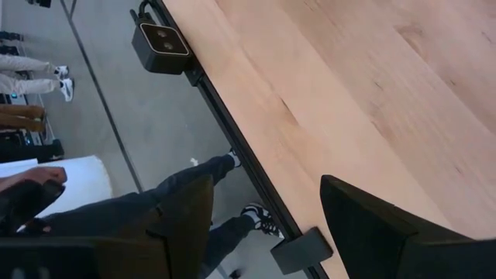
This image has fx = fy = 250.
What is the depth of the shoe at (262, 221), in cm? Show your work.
Real size ≈ 20.1 cm
Edges: (247, 205), (276, 236)
Apparent size = √((276 - 247)² + (236 - 205)²) = 42 px
Distance = focal length × real size / apparent size = 250 × 20.1 / 42 = 119.6 cm
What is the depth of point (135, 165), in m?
2.047
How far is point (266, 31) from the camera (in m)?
0.221
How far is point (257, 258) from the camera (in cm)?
133.5
